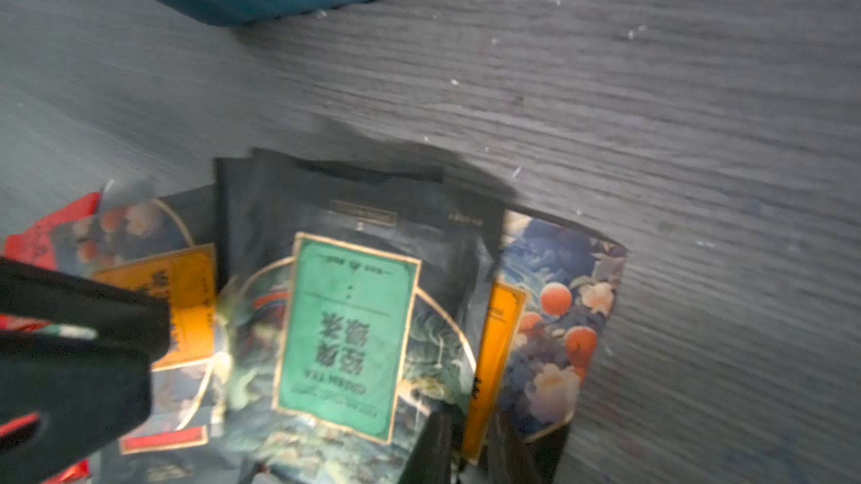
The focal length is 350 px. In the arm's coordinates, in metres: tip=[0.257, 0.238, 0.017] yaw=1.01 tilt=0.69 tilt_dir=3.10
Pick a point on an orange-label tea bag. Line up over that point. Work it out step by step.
Orange-label tea bag: pixel (500, 327)
Going straight down, the gripper lands at: (482, 427)
Gap right in the picture ~ 0.007 m
Gap up in the picture ~ 0.027 m
Picture right, in the arm's axes = (cos(yaw), sin(yaw)) = (cos(1.01), sin(1.01)) = (0.532, 0.847)
Picture up, in the arm's axes = (-sin(yaw), cos(yaw)) = (-0.847, 0.532)
Move = gap right * picture right + gap up * picture up = 0.007 * (0.532, 0.847) + 0.027 * (-0.847, 0.532) = (-0.019, 0.020) m
Goal = tip + move = (0.257, 0.238) + (-0.019, 0.020) = (0.238, 0.258) m
Distance to move = sqrt((-0.019)**2 + 0.020**2) = 0.028 m
Lined up before the move (within 0.02 m)? 0.028 >= 0.02, so no
